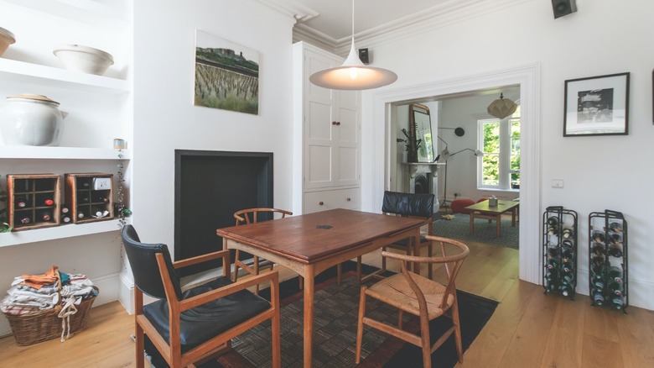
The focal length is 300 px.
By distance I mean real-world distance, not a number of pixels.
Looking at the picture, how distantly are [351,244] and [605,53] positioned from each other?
2923 millimetres

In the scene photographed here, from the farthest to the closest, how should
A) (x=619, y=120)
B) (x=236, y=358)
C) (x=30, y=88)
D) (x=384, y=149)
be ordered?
(x=384, y=149) > (x=619, y=120) > (x=30, y=88) > (x=236, y=358)

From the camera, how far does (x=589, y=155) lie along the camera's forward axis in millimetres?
2809

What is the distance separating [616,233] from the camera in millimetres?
2604

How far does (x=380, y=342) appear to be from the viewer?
2.07 metres

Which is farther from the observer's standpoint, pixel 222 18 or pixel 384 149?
pixel 384 149

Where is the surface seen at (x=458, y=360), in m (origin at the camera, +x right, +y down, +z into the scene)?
(0.81, 1.09, 1.88)

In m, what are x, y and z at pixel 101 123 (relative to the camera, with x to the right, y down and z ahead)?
(-1.93, -0.52, 2.60)

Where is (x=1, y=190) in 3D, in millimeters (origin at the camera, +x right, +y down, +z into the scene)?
(-2313, 45, 2160)

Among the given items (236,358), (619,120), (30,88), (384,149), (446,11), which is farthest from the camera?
(384,149)

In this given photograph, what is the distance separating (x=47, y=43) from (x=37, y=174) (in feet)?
3.34

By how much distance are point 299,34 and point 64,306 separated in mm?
3873

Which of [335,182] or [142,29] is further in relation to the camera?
[335,182]

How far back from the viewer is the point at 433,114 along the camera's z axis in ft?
24.2

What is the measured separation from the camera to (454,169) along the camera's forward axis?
836 cm

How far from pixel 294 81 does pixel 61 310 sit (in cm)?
310

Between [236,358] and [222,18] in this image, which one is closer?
[236,358]

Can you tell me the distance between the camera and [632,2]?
2586mm

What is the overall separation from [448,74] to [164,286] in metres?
3.65

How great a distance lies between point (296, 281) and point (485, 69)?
122 inches

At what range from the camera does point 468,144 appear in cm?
816

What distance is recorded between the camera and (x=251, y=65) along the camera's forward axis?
3.33 metres

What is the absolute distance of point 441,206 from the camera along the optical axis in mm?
8164
